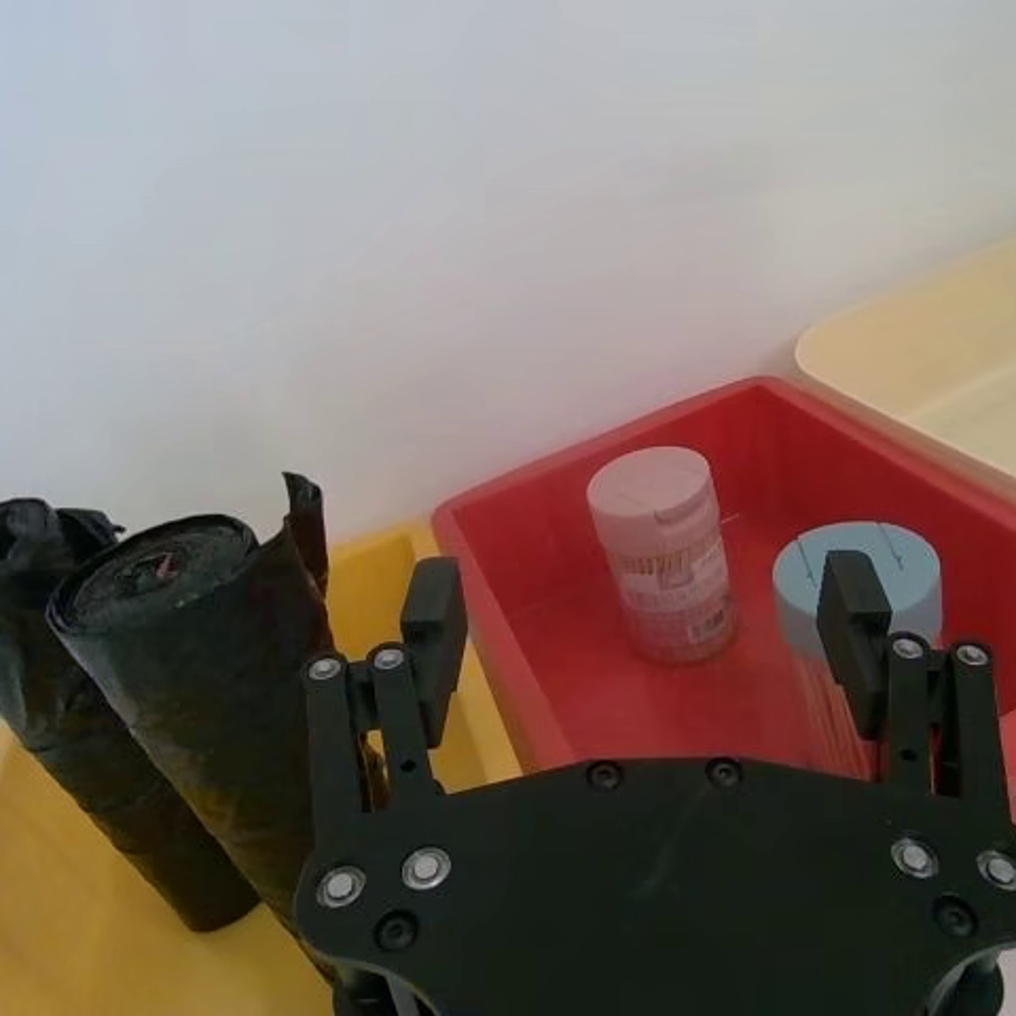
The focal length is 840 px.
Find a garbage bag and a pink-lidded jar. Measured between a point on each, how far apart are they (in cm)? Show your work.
Garbage bag: at (5, 627), depth ~ 22.8 cm
Pink-lidded jar: at (661, 551), depth ~ 33.5 cm
Gap across the image ~ 18.8 cm
Depth gap = 33.5 - 22.8 = 10.7 cm
Straight-line distance = sqrt(gap across the image**2 + depth gap**2) = sqrt(18.8**2 + 10.7**2) = 21.6 cm
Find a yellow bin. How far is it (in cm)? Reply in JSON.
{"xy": [28, 932], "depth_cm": 27.9}
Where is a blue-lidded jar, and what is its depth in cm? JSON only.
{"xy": [906, 568], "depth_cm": 26.5}
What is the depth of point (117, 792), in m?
0.27
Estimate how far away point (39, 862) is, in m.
0.30
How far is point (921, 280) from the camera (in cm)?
49.2
